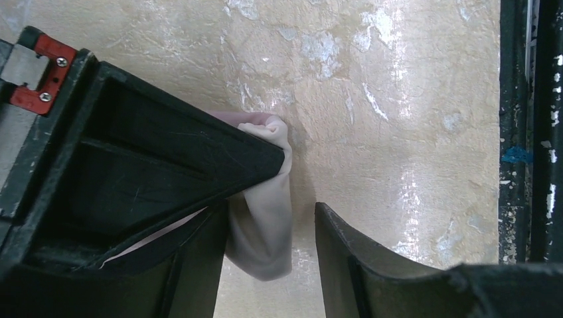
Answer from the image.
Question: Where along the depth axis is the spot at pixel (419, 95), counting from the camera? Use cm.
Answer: About 14.7 centimeters.

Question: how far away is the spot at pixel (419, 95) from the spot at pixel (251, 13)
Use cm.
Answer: About 9.6 centimeters.

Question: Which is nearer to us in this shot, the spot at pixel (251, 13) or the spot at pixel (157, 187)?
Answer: The spot at pixel (157, 187).

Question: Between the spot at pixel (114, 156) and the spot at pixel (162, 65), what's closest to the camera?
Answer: The spot at pixel (114, 156).

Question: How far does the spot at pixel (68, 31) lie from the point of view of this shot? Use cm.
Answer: About 15.4 centimeters.

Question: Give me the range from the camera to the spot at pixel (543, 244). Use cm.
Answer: About 15.3 centimeters.

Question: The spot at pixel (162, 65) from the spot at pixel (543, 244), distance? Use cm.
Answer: About 22.7 centimeters.

